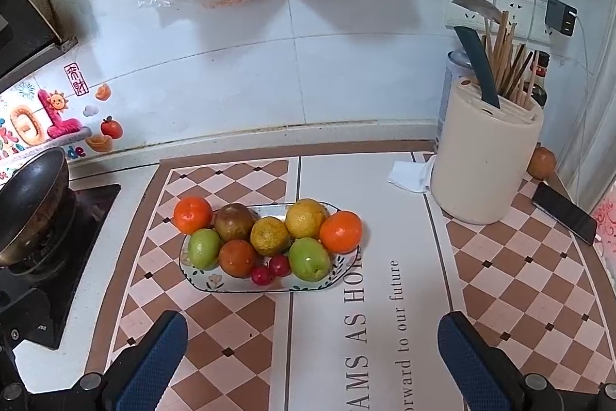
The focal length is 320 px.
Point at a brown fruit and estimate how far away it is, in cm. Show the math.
Location: (234, 221)
Opposite edges: (214, 214), (250, 231)
Size in the image = sqrt((250 - 214)**2 + (231 - 214)**2) = 40 px
True size ~ 6.1 cm
Distance = focal length * true size / size in the image = 320 * 6.1 / 40 = 48.8 cm
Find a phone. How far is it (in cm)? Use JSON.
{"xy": [564, 211], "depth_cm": 47.2}
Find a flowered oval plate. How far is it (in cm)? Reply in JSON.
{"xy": [337, 265], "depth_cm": 45.8}
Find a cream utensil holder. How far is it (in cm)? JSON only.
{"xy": [486, 162], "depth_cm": 39.5}
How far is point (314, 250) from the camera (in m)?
0.42
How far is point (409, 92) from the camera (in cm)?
56.0
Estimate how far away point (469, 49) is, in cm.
33.6
